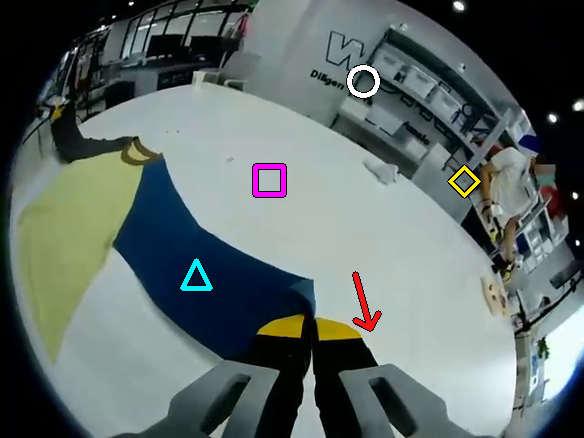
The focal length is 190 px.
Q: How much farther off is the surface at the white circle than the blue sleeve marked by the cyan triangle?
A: roughly 153.5cm
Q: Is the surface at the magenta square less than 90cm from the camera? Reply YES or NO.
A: YES
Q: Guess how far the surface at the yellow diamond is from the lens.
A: roughly 148.9cm
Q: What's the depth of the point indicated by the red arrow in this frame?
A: roughly 26.3cm
